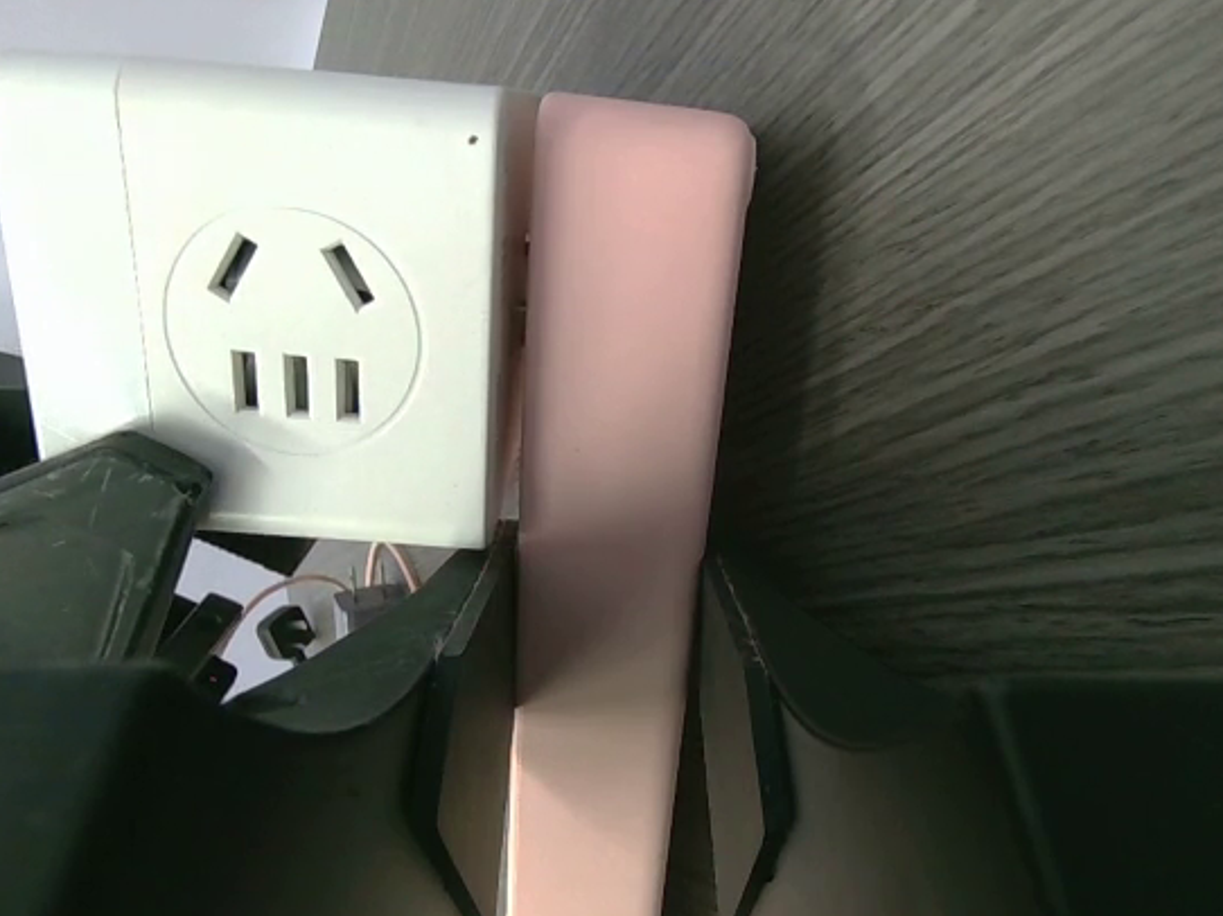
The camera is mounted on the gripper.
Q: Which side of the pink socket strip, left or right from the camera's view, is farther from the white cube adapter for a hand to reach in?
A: right
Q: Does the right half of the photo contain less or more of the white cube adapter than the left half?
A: less
